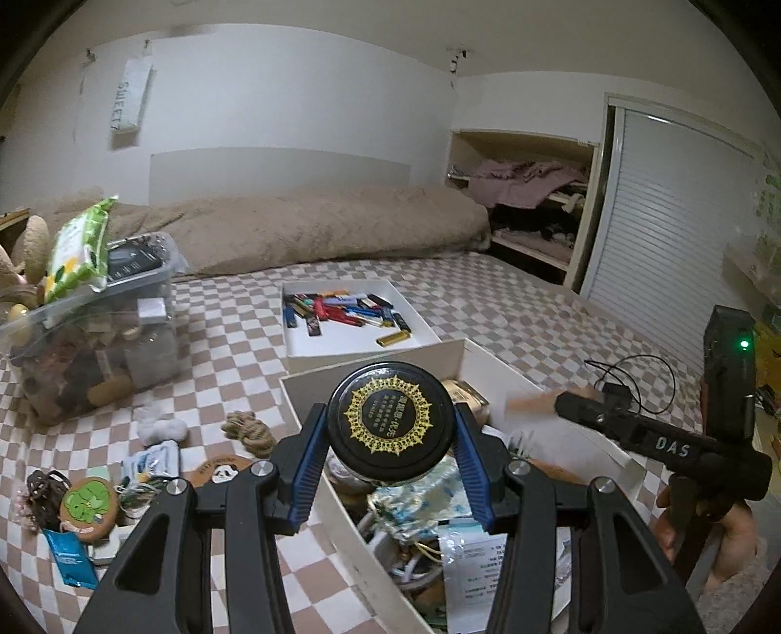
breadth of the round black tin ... 1.8 in
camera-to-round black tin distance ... 4.0 in
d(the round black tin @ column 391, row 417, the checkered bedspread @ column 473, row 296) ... 32.1 in
